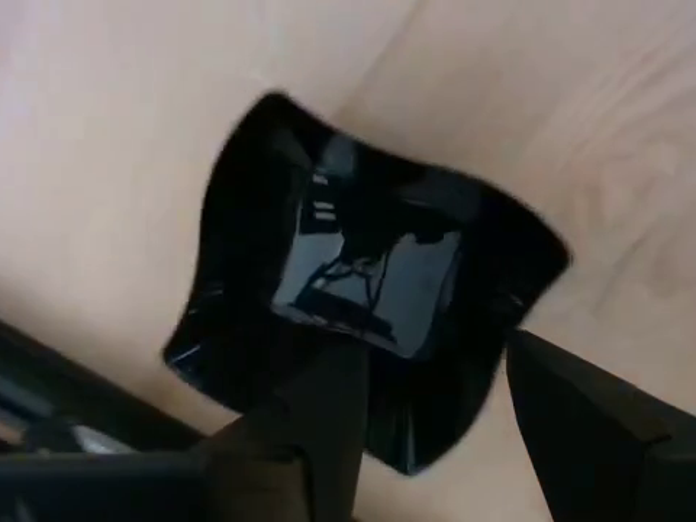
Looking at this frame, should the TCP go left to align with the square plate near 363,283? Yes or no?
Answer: yes
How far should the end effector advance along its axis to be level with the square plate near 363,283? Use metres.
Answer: 0.028 metres along the approach axis.
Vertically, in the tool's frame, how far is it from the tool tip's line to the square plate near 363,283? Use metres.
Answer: That's 0.005 metres up, gripper frame.
